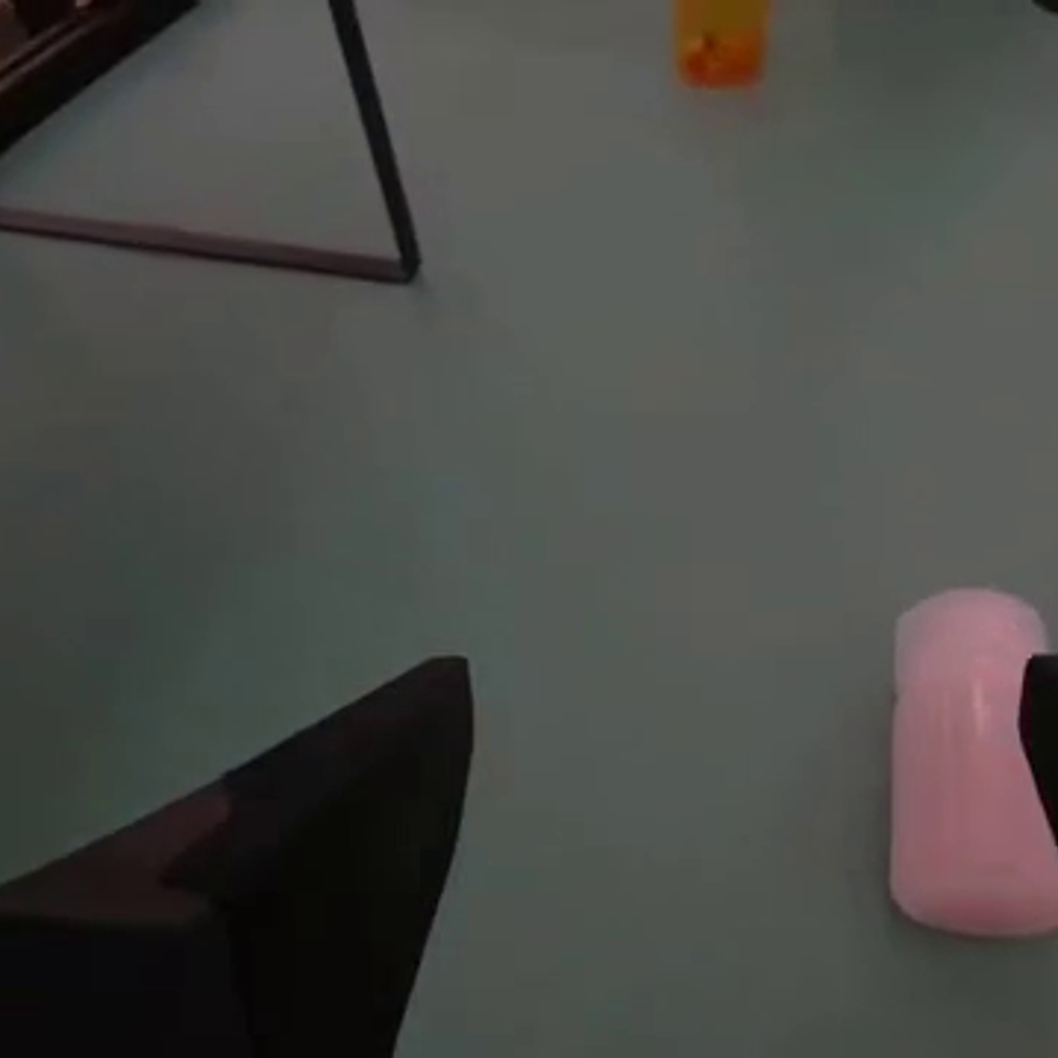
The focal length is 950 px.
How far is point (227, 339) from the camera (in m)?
0.31
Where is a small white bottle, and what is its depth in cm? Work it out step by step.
Pixel: (980, 756)
Edge pixels: (985, 589), (985, 936)
Size in pixels = 936 - 589 = 347 px
Real size ≈ 6.8 cm
Distance from the camera = focal length × real size / size in pixels = 950 × 6.8 / 347 = 18.6 cm
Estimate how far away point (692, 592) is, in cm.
23.9
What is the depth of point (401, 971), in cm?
8.7
